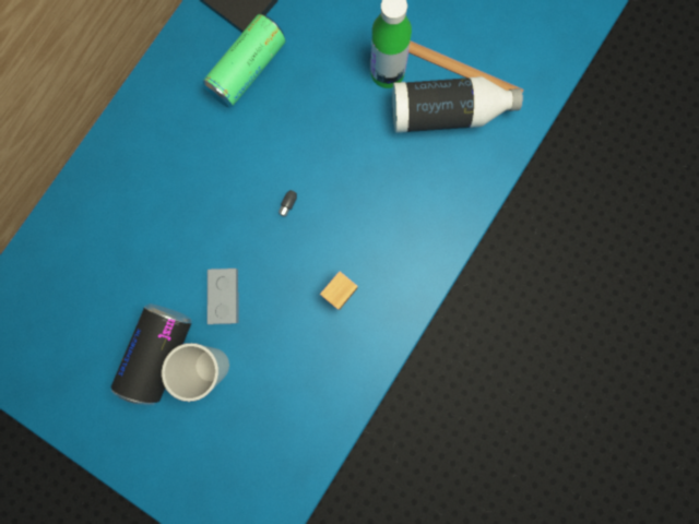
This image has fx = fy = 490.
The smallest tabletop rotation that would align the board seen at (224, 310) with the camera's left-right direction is 88 degrees.
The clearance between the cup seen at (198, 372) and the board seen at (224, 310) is 3 cm.
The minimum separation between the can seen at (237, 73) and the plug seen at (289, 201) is 15 cm.
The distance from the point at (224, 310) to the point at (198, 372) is 9 cm.
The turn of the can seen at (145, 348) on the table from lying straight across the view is 69 degrees.
